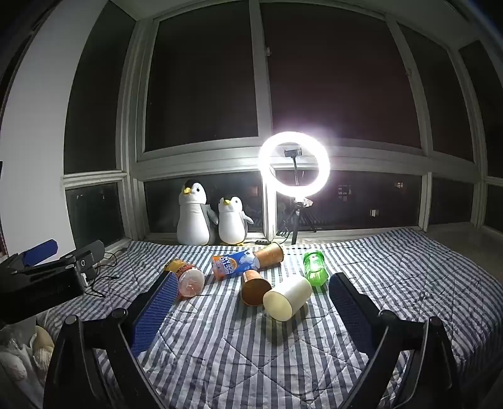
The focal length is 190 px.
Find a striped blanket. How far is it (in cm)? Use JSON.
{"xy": [251, 346], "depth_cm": 30.6}
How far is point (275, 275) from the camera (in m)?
0.568
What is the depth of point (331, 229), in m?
0.915
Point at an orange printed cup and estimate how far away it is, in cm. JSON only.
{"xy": [186, 278], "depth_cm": 45.2}
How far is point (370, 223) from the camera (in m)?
0.884
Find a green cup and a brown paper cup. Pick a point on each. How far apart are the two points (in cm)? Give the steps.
Green cup: at (314, 267), depth ≈ 48.6 cm
Brown paper cup: at (254, 288), depth ≈ 43.0 cm
Gap across the image ≈ 16.2 cm
Depth gap = 48.6 − 43.0 = 5.6 cm
Straight-line distance = √(gap across the image² + depth gap²) = √(16.2² + 5.6²) = 17.1 cm
